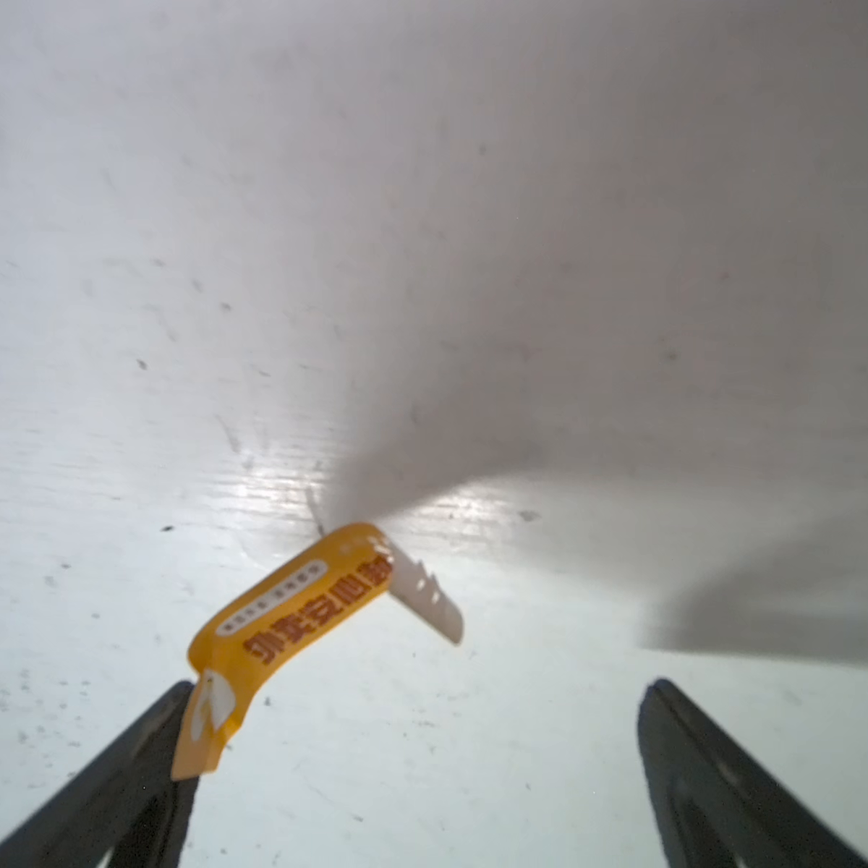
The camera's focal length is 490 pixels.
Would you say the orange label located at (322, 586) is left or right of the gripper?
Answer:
left
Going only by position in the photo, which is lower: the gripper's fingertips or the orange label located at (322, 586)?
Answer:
the gripper's fingertips
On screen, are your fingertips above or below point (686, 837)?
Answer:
above
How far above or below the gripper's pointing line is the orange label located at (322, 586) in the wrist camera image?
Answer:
up 20 millimetres
